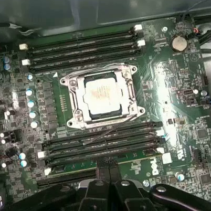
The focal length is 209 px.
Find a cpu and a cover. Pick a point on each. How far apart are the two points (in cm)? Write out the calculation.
Cpu: at (101, 94), depth ≈ 27.1 cm
Cover: at (80, 109), depth ≈ 27.1 cm
Gap across the image ≈ 3.4 cm
Depth gap = 27.1 − 27.1 = 0.0 cm
Total distance = √(gap across the image² + depth gap²) = √(3.4² + 0.0²) = 3.4 cm
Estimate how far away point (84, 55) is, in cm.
27.9
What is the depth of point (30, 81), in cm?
27.8
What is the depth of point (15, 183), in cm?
26.1
